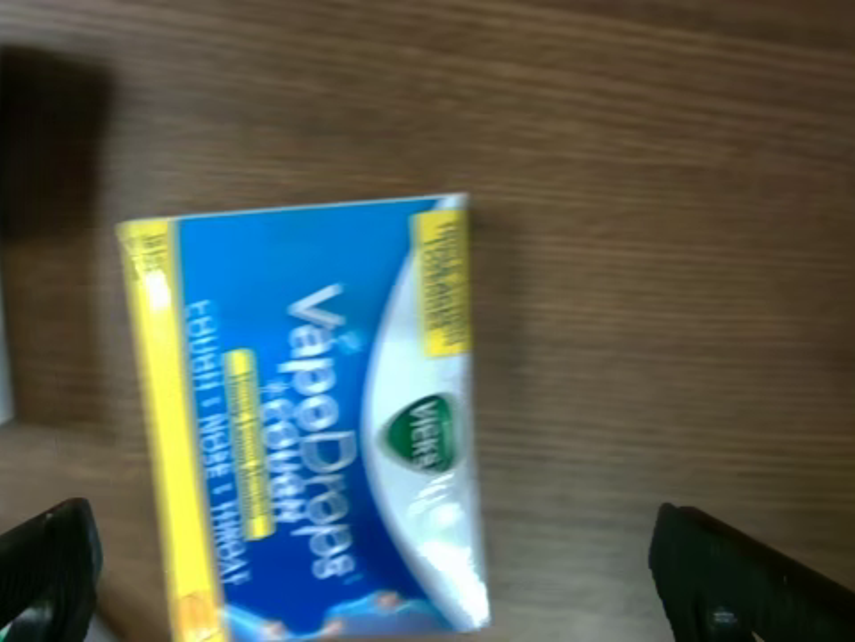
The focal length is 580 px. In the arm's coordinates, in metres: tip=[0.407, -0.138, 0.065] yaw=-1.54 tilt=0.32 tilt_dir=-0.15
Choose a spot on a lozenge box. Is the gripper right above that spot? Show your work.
Lozenge box: at (301, 309)
Spot straight below the gripper: (380, 443)
Error right in the picture ≈ -0.018 m
Error up in the picture ≈ 0.032 m
Picture right, in the arm's axes = (cos(yaw), sin(yaw)) = (cos(-1.54), sin(-1.54)) = (0.031, -1.000)
Picture up, in the arm's axes = (-sin(yaw), cos(yaw)) = (1.000, 0.031)
Move = error right * picture right + error up * picture up = -0.018 * (0.031, -1.000) + 0.032 * (1.000, 0.031) = (0.031, 0.019) m
New position = tip + move = (0.407, -0.138) + (0.031, 0.019) = (0.438, -0.119) m
Distance to move = sqrt(0.031^2 + 0.019^2) = 0.036 m
Lined up (within 0.02 m)? 0.036 >= 0.02, so no
